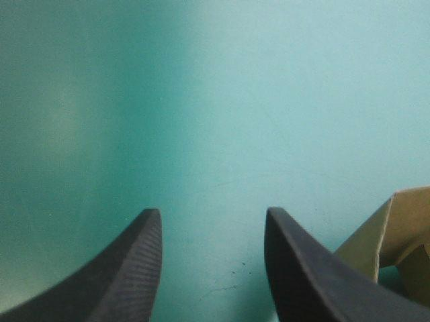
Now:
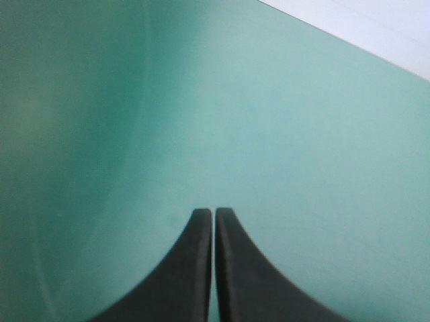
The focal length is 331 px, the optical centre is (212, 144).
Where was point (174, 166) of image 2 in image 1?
[132, 148]
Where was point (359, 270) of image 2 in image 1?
[318, 193]
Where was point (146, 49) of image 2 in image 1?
[91, 53]
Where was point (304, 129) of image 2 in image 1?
[252, 80]
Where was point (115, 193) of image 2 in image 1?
[86, 183]
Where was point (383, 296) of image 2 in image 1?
[345, 210]
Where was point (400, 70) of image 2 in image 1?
out of view
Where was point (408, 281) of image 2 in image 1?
[372, 192]
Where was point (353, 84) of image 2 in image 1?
[301, 18]
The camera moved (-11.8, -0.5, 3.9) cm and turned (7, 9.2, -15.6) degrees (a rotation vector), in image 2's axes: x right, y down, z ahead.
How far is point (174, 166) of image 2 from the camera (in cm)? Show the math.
In image 1: (132, 148)
Lens distortion: small
With the camera's turn undone = (132, 148) rotated by (-7, -9.2, 15.6) degrees = (69, 159)
Shift in x = 69 - 174 = -105 px
Pixels from centre = 69 - 212 = -143 px
Depth = (focal length * move right - pixels from centre * move ahead) / shift = (331 * (-11.8) - (-143) * 3.9) / (-105) = (-3905.8 - (-557.7)) / (-105) = -3348.1 / (-105) = 31.9 cm
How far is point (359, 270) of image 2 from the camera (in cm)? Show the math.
In image 1: (318, 193)
Lens distortion: small
With the camera's turn undone = (318, 193) rotated by (-7, -9.2, 15.6) degrees = (242, 252)
Shift in x = 242 - 359 = -117 px
Pixels from centre = 242 - 212 = 30 px
Depth = (focal length * move right - pixels from centre * move ahead) / shift = (331 * (-11.8) - 30 * 3.9) / (-117) = (-3905.8 - 117) / (-117) = -4022.8 / (-117) = 34.4 cm
